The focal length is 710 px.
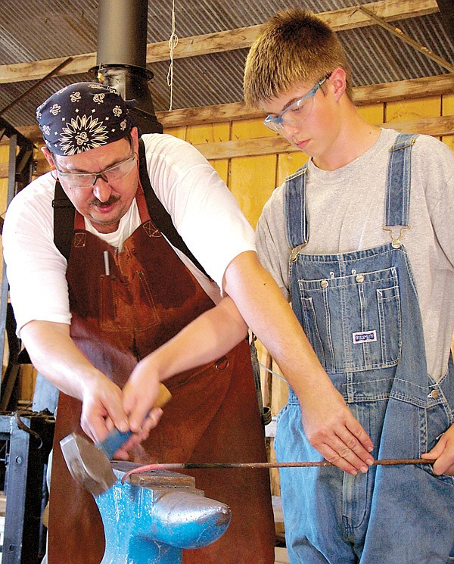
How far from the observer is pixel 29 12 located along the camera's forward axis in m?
4.81

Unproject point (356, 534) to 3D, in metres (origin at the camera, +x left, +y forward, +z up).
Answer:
(-0.30, 1.66, -0.59)

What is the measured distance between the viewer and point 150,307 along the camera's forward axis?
2078 mm

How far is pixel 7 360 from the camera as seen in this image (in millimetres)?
6309

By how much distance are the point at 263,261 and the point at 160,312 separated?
1.15 ft

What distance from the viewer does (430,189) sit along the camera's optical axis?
172cm

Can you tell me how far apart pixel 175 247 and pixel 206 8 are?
3099 mm

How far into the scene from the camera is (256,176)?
5.50 meters

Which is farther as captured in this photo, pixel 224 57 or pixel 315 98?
pixel 224 57

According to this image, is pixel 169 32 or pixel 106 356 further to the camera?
pixel 169 32

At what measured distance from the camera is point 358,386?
5.68 ft

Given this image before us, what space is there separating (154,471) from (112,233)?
823 mm

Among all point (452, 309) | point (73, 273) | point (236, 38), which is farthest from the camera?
point (236, 38)

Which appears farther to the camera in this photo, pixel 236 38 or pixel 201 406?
pixel 236 38

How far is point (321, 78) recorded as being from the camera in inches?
74.2

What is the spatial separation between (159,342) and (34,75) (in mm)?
4060

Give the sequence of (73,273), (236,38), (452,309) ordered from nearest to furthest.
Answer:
(452,309)
(73,273)
(236,38)

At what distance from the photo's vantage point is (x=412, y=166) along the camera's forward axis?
1.76 m

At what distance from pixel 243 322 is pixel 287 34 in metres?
0.80

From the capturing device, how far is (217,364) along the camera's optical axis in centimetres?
210

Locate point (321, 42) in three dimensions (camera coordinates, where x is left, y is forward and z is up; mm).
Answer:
(-258, 1935, 649)

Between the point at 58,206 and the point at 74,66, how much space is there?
145 inches

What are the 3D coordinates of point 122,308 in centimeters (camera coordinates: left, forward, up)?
(30, 209, -8)
